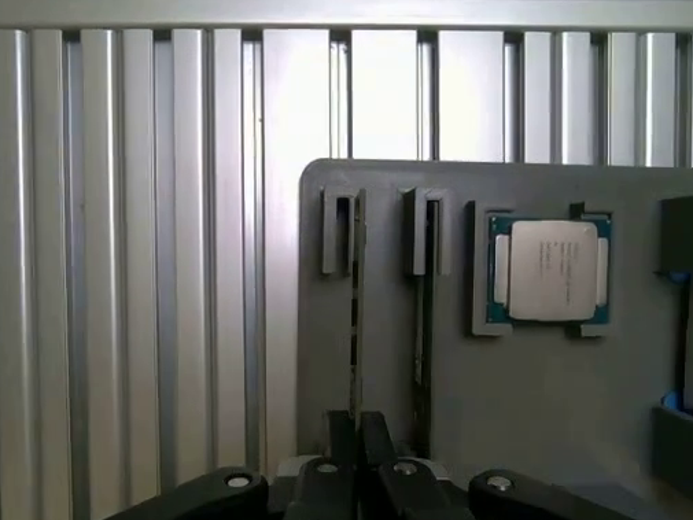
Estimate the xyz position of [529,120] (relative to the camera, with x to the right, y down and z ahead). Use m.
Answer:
(0.083, -0.064, 0.254)

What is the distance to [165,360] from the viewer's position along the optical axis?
236 mm

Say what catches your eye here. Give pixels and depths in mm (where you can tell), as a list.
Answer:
- ram (354,321)
- processor chip (546,270): 230 mm
- worktop (78,281): 234 mm
- grey holder (530,390): 244 mm

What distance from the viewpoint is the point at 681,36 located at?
0.872 feet

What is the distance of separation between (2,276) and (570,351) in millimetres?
255

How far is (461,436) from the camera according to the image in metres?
0.240

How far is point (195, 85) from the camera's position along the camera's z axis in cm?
23.8

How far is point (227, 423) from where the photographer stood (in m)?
0.237

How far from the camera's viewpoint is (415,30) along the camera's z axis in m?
0.250

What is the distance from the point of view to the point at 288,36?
9.56 inches

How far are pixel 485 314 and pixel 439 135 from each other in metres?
0.083

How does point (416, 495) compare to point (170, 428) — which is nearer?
point (416, 495)

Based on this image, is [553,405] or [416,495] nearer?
[416,495]

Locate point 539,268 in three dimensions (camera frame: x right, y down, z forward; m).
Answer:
(0.080, 0.004, 0.230)

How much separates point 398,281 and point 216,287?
81 millimetres

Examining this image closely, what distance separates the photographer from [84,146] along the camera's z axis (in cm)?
23.3

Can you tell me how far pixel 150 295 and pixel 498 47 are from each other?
7.63 inches
